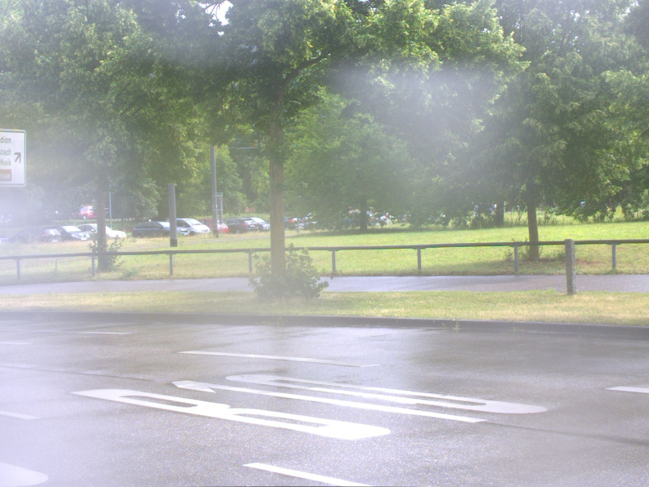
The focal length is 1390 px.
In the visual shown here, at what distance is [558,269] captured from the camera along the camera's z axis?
95.7ft

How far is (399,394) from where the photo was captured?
39.6 ft

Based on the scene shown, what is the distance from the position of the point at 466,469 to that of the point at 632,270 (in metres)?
19.8

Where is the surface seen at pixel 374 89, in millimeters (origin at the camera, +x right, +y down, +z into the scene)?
(851, -2624, 23906)

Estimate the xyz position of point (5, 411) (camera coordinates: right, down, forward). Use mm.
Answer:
(-2574, 1350, 11180)

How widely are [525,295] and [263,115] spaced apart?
6.07 meters

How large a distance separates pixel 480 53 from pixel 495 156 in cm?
565

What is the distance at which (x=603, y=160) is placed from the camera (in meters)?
29.8

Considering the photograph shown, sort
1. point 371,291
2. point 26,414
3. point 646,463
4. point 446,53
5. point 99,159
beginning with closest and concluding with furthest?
point 646,463
point 26,414
point 446,53
point 371,291
point 99,159

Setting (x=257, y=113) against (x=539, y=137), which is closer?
(x=257, y=113)

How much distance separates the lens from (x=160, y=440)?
10018mm

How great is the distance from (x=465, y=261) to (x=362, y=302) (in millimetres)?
9557

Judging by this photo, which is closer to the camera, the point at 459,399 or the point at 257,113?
the point at 459,399

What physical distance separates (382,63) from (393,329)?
205 inches

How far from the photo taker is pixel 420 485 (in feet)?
25.9

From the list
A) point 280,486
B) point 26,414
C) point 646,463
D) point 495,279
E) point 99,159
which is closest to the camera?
point 280,486

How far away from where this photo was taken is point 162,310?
23235mm

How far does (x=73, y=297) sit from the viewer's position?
28.6 meters

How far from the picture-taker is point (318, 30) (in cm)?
2302

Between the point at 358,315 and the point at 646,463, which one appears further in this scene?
the point at 358,315

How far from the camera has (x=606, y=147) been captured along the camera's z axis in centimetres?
3092

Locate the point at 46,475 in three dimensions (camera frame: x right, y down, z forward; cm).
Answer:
(-168, 139, 837)

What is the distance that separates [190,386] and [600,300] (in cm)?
1059
